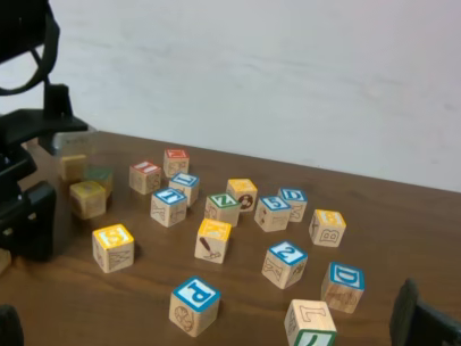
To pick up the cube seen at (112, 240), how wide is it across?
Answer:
3.7 centimeters
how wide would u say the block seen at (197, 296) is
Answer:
4.3 centimeters
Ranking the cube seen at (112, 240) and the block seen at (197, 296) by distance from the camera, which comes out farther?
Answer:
the cube
